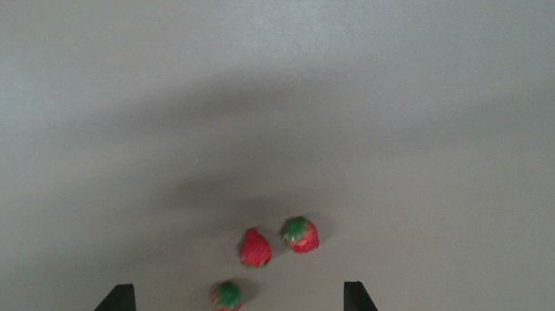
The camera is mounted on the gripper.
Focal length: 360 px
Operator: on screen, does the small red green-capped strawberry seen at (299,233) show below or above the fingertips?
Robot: Above.
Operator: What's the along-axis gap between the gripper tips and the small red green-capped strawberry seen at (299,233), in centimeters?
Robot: 16.8 cm.
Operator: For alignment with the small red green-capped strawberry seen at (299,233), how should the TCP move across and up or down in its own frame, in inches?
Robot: Right 1.8 in; down 1.2 in.
